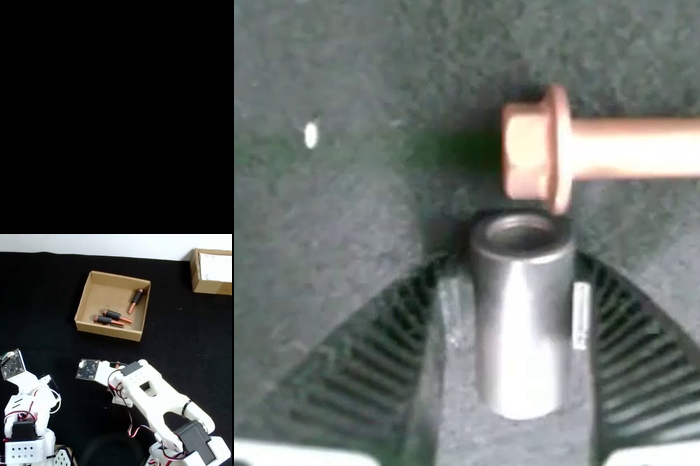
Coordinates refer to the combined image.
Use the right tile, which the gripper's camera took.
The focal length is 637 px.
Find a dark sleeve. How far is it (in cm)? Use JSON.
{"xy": [523, 331], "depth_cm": 12.1}
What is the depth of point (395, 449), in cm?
8.5
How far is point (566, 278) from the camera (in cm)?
12.2
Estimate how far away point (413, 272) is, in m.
0.12
